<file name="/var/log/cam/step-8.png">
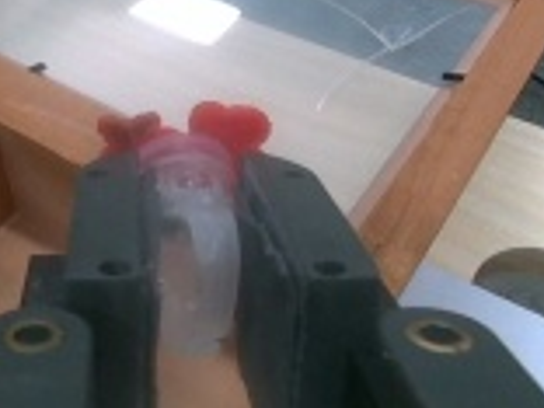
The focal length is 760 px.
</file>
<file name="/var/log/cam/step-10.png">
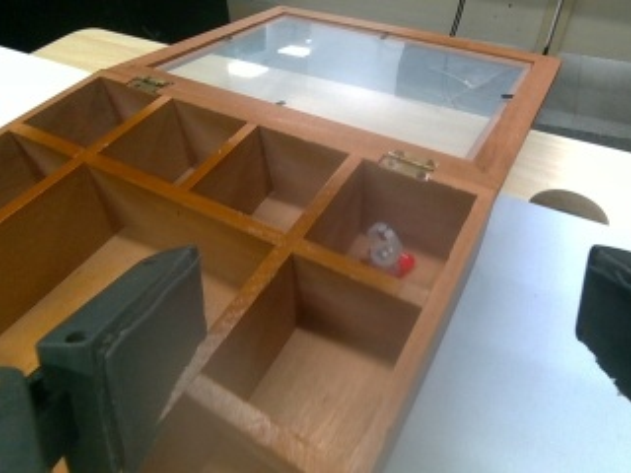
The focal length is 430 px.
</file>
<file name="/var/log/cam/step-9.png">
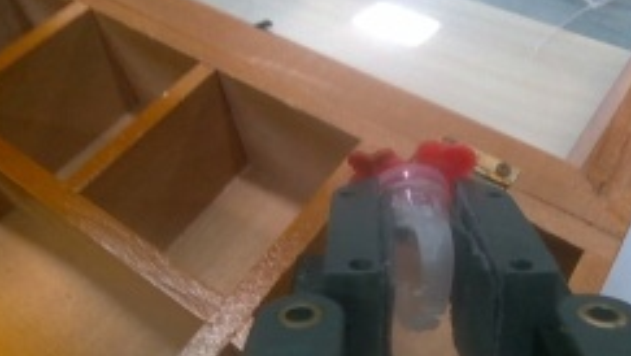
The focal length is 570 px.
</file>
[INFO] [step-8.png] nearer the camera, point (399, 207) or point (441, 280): point (399, 207)
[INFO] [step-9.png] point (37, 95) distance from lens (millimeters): 209
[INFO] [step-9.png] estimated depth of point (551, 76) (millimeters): 187
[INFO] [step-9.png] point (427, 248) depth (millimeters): 87
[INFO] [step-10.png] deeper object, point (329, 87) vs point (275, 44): point (275, 44)
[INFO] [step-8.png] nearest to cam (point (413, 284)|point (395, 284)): point (395, 284)
